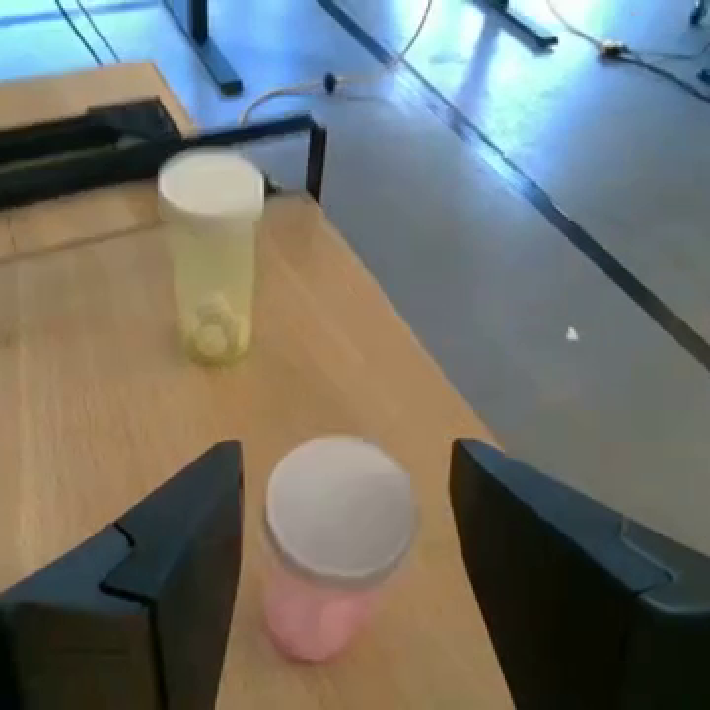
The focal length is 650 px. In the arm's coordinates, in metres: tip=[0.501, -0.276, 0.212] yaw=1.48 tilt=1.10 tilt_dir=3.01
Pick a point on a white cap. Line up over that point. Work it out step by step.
White cap: pixel (334, 543)
Spot straight below the gripper: (357, 478)
Gap right in the image ~ -0.005 m
Gap up in the image ~ -0.011 m
Image right, in the arm's axes = (cos(yaw), sin(yaw)) = (cos(1.48), sin(1.48)) = (0.091, 0.996)
Image up, in the arm's axes = (-sin(yaw), cos(yaw)) = (-0.996, 0.091)
Move = gap right * image right + gap up * image up = -0.005 * (0.091, 0.996) + (-0.011) * (-0.996, 0.091) = (0.011, -0.006) m
New position = tip + move = (0.501, -0.276) + (0.011, -0.006) = (0.512, -0.282) m
Length of the move = sqrt(0.011**2 + (-0.006)**2) = 0.013 m
Already lined up (within 0.02 m)? 0.013 < 0.02, so yes
